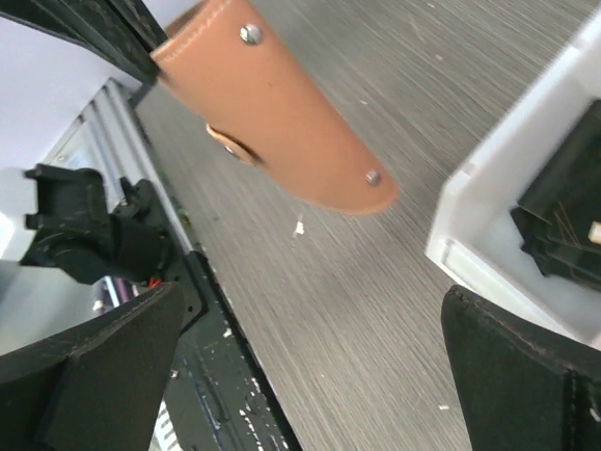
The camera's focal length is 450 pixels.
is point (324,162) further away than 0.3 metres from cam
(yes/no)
No

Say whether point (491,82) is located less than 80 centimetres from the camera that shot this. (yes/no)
Yes

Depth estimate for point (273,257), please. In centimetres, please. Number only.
41.4

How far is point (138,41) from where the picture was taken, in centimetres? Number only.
15.7

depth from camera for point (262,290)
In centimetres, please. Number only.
41.1

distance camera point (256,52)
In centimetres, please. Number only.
15.1

